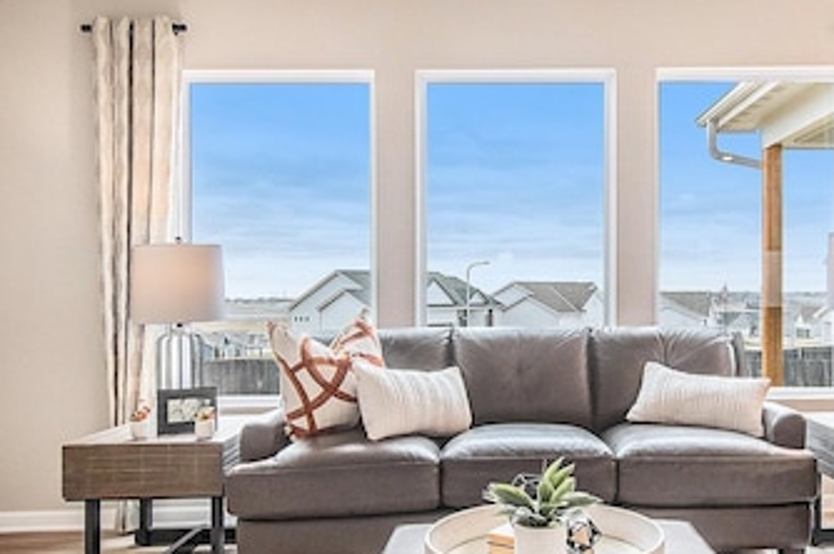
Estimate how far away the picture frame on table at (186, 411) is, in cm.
349.6
